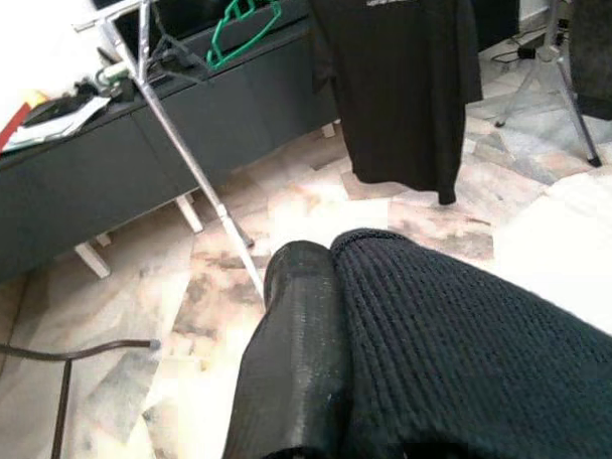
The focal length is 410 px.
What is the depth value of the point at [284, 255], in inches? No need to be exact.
3
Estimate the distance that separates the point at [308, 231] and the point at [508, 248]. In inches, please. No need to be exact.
24
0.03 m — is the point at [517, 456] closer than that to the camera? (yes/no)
no
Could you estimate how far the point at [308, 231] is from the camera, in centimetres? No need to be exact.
137
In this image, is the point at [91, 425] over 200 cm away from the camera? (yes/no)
no
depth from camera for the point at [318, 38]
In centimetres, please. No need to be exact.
109
